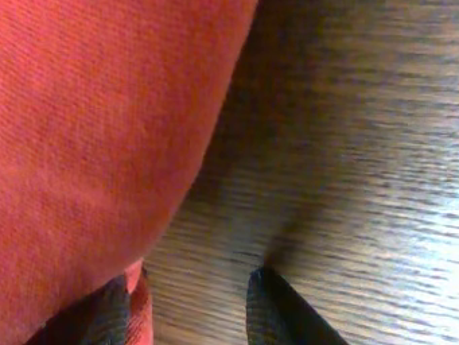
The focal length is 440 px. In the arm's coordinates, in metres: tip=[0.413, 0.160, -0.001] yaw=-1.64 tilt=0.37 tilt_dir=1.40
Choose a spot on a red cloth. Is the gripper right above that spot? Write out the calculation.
Red cloth: at (2, 30)
Going straight down, the gripper lands at: (195, 267)
Error right in the picture ≈ -0.035 m
Error up in the picture ≈ 0.054 m
Picture right, in the arm's axes = (cos(yaw), sin(yaw)) = (cos(-1.64), sin(-1.64)) = (-0.069, -0.998)
Picture up, in the arm's axes = (-sin(yaw), cos(yaw)) = (0.998, -0.069)
Move = error right × picture right + error up × picture up = -0.035 × (-0.069, -0.998) + 0.054 × (0.998, -0.069) = (0.056, 0.031) m
New position = tip + move = (0.413, 0.160) + (0.056, 0.031) = (0.469, 0.191) m
Length of the move = √(0.056² + 0.031²) = 0.064 m
Lined up (within 0.02 m)? 0.064 ≥ 0.02, so no
